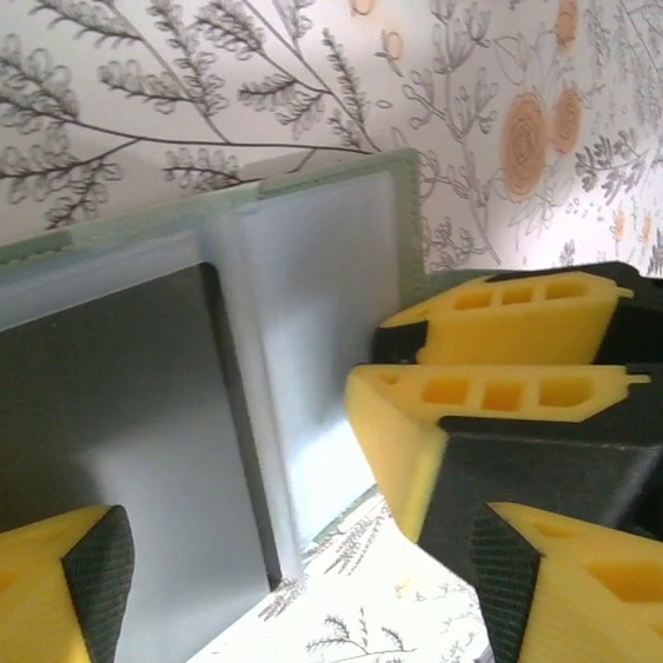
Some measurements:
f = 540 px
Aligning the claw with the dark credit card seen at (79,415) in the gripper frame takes 42 millimetres to the left and 14 millimetres up.
